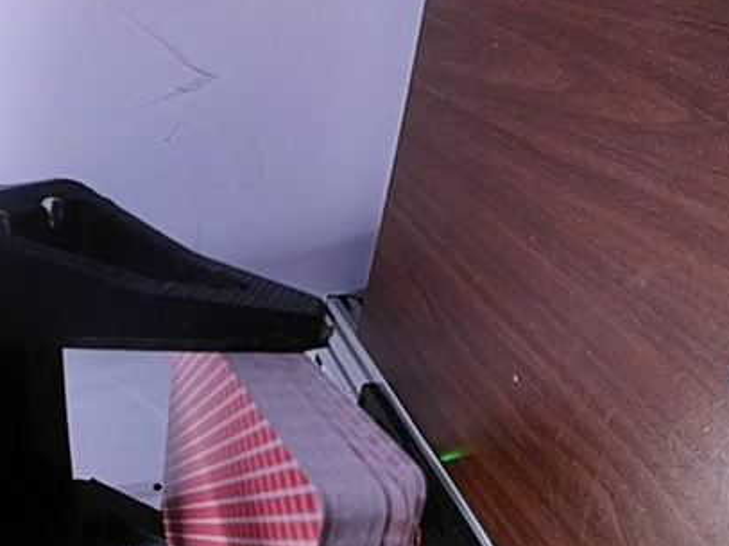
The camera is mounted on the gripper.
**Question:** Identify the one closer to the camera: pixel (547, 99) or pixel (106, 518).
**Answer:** pixel (106, 518)

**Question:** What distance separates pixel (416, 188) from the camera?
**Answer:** 45.3 centimeters

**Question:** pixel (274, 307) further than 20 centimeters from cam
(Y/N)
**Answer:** N

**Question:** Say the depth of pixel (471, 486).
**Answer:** 38.4 centimeters

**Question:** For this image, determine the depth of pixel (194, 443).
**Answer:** 11.3 centimeters

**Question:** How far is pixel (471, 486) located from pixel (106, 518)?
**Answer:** 28.7 centimeters

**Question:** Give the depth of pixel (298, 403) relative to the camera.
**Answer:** 8.5 centimeters

